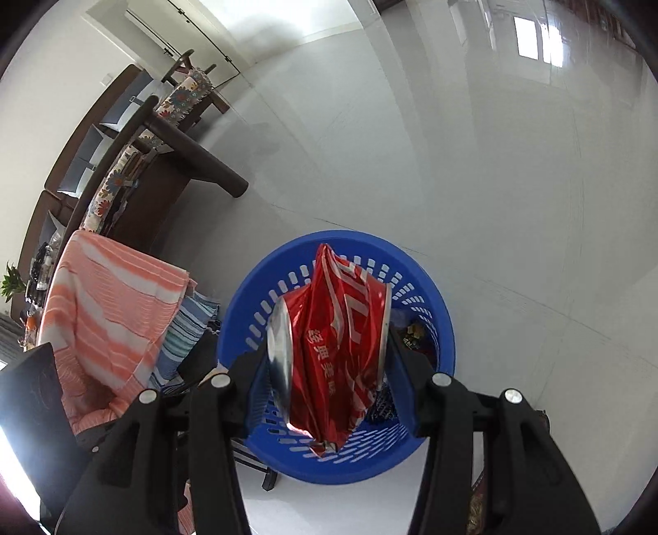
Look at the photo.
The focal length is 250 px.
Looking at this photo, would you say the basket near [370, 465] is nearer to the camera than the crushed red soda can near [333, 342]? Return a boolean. False
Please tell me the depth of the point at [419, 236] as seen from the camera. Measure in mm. Roughly 505 millimetres
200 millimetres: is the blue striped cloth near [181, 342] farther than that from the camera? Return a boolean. True
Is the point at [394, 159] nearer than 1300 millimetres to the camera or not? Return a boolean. True
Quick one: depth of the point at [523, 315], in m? Roughly 0.351 metres
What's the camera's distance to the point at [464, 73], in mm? Roughly 641 millimetres
